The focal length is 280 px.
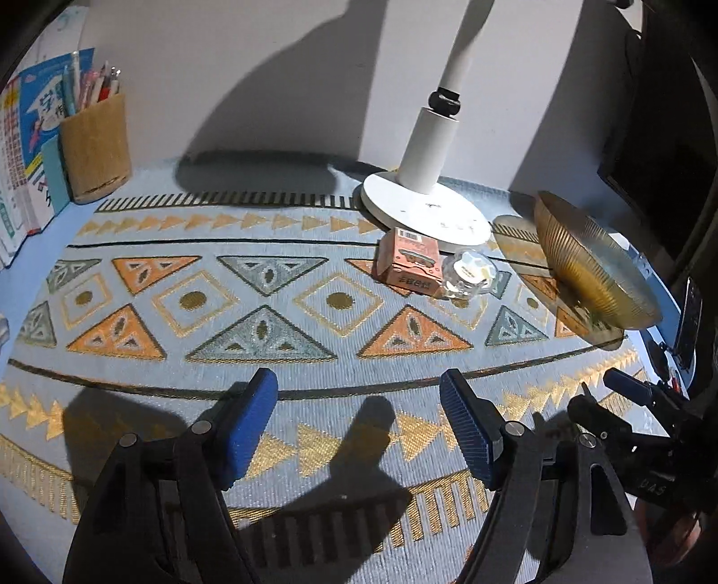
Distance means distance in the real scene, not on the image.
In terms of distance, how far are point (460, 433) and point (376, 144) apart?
1.146 feet

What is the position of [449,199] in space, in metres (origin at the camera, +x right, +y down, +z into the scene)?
(0.117, -0.124, 0.313)

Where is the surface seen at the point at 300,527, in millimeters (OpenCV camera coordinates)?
(-24, 100, 89)

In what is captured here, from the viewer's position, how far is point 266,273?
18.6cm

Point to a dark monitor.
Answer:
(663,134)

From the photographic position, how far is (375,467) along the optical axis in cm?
11.6

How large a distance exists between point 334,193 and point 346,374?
21.1 centimetres

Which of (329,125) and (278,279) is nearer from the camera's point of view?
(278,279)

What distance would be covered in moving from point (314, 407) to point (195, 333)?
82 mm

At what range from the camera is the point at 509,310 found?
22.2 centimetres

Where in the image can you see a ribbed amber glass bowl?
(583, 265)

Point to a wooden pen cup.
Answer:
(94,143)

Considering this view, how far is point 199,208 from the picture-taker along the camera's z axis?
0.734 ft

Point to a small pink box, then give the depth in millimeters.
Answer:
(409, 262), 198 millimeters

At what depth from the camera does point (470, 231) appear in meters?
0.269

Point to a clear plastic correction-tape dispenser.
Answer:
[469,274]

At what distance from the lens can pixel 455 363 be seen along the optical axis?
171 millimetres

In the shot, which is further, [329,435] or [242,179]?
[242,179]

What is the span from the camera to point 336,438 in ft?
0.405

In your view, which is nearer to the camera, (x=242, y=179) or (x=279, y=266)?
(x=279, y=266)

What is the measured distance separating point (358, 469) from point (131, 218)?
28.5 centimetres

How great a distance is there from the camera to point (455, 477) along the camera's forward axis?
0.118 meters
